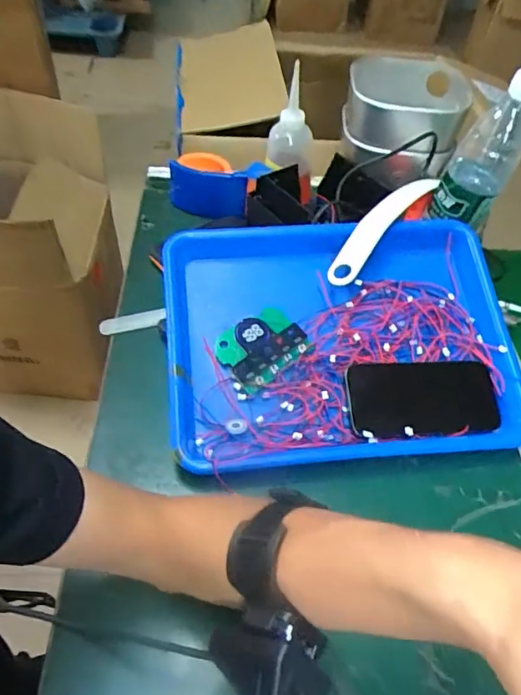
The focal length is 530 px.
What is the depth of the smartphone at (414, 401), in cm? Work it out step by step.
Edges: (348, 402), (496, 398)
Real size across the line of sight ≈ 14.2 cm
Apparent size = sqrt((496 - 348)^2 + (402 - 398)^2) = 148 px
Distance from the camera = focal length * real size / apparent size = 530 * 14.2 / 148 = 50.9 cm
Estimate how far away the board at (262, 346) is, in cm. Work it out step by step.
Edges: (231, 378), (297, 324)
Real size across the line of sight ≈ 8.3 cm
Apparent size = sqrt((297 - 231)^2 + (378 - 324)^2) = 85 px
Distance from the camera = focal length * real size / apparent size = 530 * 8.3 / 85 = 51.8 cm
